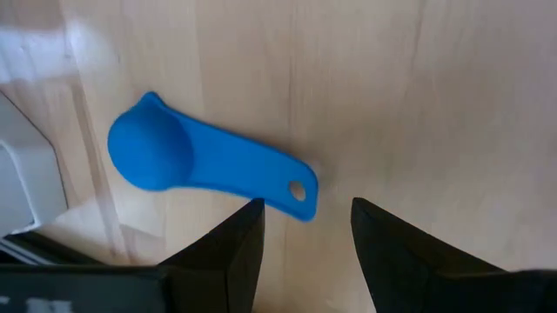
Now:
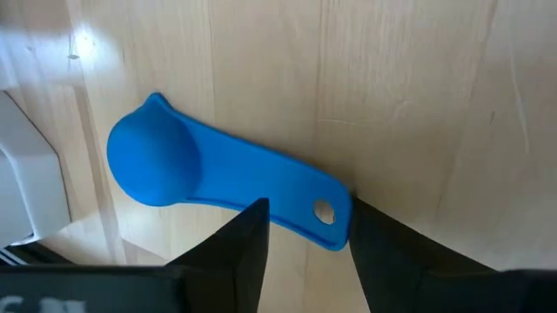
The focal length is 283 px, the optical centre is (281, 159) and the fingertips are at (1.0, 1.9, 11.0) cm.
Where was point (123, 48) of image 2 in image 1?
[117, 49]
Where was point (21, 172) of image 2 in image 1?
[21, 165]
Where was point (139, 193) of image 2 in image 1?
[140, 180]
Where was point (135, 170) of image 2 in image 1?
[135, 161]
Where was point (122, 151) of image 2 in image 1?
[123, 145]
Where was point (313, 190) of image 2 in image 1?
[288, 174]
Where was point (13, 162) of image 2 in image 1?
[13, 155]
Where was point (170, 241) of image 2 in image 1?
[165, 222]
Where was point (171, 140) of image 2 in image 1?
[167, 134]
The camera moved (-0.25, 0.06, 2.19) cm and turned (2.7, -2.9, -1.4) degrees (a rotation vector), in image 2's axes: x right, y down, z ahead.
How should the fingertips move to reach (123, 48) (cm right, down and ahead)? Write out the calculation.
In image 1: (117, 49)
Lens distortion: small
Corrected for the turn = (117, 49) rotated by (-2.7, 2.9, 1.4) degrees = (141, 63)
Shift in x = 141 - 123 = 18 px
Pixels from centre = 141 - 281 = -140 px
Depth = (focal length · move right - pixels from centre · move ahead) / shift = (283 · (-0.25) - (-140) · 2.19) / 18 = (-70.75 - (-306.6)) / 18 = 235.85 / 18 = 13.1 cm
Right of the camera = (x - centre x) · depth / focal length = (123 - 281) · 13.1 / 283 = -7.3 cm
Down from the camera = (y - centre y) · depth / focal length = (48 - 159) · 13.1 / 283 = -5.1 cm
Offset = (right, down, depth) - fingertips = (-7.3, -5.1, 13.1) - (1.0, 1.9, 11.0) = (-8.3, -7.0, 2.1) cm
Would the fingertips close on that exact spot? no
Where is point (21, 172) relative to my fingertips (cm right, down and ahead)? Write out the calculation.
In image 1: (21, 165)
Lens distortion: small
Corrected for the turn = (21, 165) rotated by (-2.7, 2.9, 1.4) degrees = (46, 172)
Shift in x = 46 - 21 = 25 px
Pixels from centre = 46 - 281 = -235 px
Depth = (focal length · move right - pixels from centre · move ahead) / shift = (283 · (-0.25) - (-235) · 2.19) / 25 = (-70.75 - (-514.65)) / 25 = 443.9 / 25 = 17.8 cm
Right of the camera ≈ -16.6 cm
Down from the camera ≈ 0.8 cm
Offset = (right, down, depth) - fingertips = (-16.6, 0.8, 17.8) - (1.0, 1.9, 11.0) = (-17.6, -1.1, 6.8) cm
Would the fingertips close on that exact spot? no
